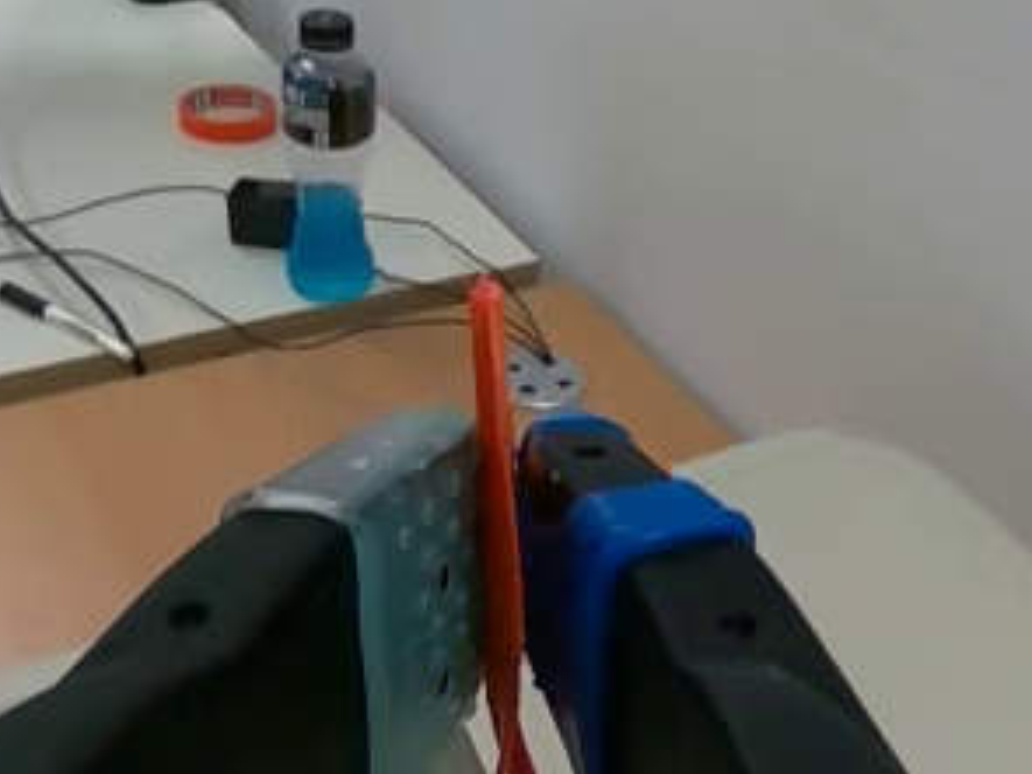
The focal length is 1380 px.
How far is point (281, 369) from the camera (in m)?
1.012
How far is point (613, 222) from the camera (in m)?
1.085
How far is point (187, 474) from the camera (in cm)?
90.7
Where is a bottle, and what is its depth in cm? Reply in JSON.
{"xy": [323, 82], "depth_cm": 96.3}
